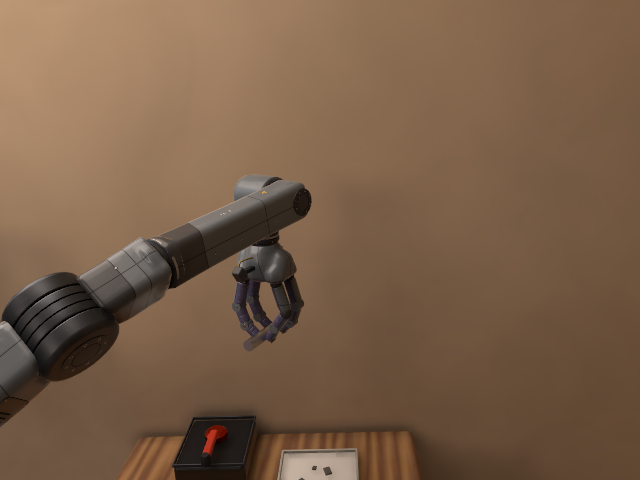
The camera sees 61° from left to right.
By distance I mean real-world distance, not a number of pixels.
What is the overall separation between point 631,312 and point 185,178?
1066mm

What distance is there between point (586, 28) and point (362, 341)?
824 millimetres

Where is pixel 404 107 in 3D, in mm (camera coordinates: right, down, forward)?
(178, -280, 1147)

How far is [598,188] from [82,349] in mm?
1064

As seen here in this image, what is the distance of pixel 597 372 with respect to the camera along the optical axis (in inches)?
51.41

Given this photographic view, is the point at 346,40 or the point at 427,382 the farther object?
the point at 427,382

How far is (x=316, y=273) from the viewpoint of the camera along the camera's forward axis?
1.259 metres

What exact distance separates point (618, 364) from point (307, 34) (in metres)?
1.047

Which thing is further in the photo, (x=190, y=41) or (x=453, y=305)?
(x=453, y=305)

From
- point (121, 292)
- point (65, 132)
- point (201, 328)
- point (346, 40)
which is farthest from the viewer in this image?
point (201, 328)

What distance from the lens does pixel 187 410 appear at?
1.375 metres

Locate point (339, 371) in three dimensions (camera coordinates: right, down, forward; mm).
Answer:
(48, 322, 1329)

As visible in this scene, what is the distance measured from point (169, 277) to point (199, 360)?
65.7 cm

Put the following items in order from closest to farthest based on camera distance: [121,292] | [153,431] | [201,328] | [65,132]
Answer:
[121,292] → [65,132] → [201,328] → [153,431]

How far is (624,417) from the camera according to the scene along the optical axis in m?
1.338

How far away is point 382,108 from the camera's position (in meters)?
1.149

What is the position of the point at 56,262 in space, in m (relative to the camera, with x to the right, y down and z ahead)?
(-0.617, 0.053, 1.273)

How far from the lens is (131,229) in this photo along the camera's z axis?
1.244 m

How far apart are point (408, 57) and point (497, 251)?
471 mm

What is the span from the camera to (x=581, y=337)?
1282mm

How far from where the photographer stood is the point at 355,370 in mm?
1326

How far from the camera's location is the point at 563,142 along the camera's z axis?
1.156 m

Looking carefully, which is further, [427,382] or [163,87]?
[427,382]
